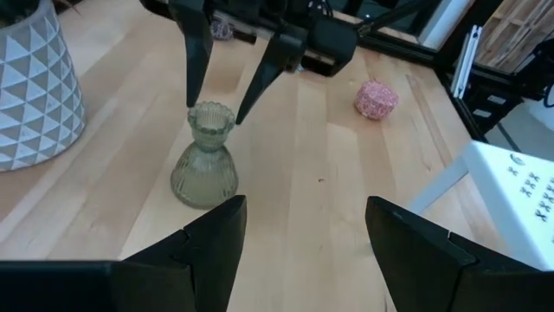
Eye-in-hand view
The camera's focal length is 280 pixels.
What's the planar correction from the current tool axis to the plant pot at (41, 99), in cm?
20.9 to the left / 2.3 up
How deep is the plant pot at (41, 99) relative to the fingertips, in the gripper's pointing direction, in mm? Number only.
136
